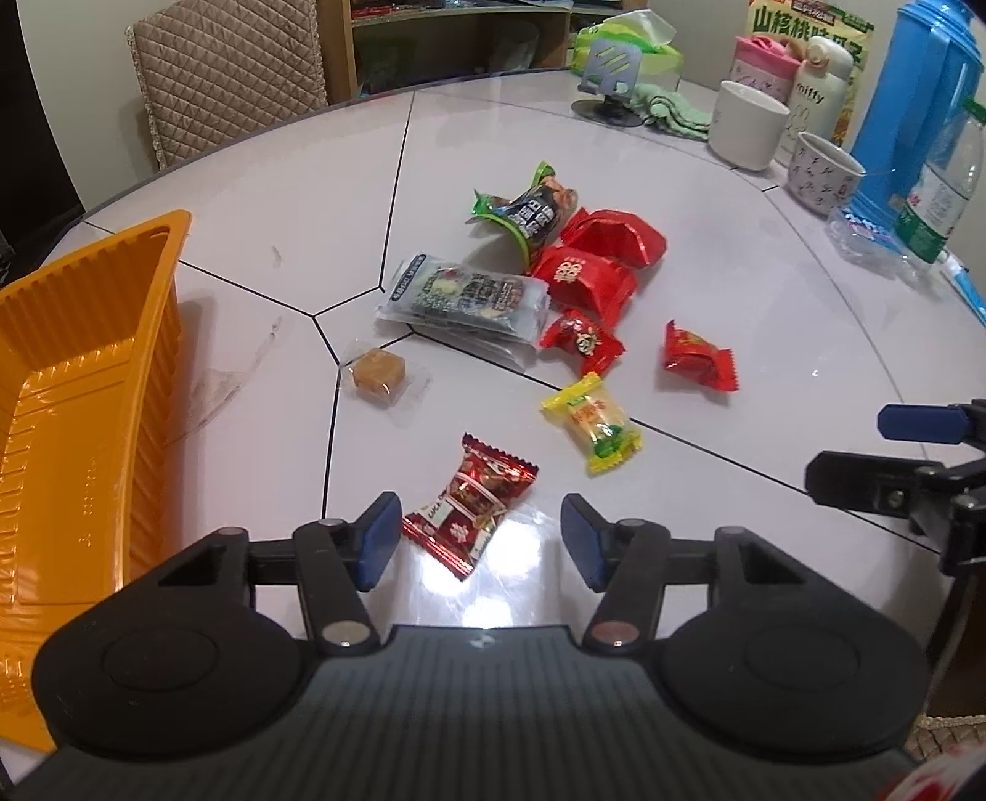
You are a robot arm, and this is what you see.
Which way should I slide the picture under the crop box to centre the red candy at <689, 357>, left or right?
left
Between the orange tray at <90, 329> and the image centre, which has the larger pixel x-coordinate, the object or the centre?
the centre
